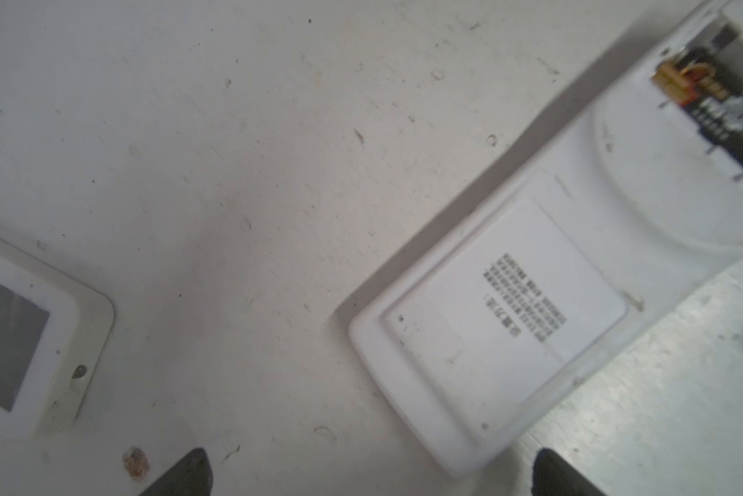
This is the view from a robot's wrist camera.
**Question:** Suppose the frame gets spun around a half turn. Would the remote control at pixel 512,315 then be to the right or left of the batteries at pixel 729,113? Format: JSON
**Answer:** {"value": "right"}

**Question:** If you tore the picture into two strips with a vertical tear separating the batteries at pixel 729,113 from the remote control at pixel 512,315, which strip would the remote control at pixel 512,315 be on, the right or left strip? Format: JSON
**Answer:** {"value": "left"}

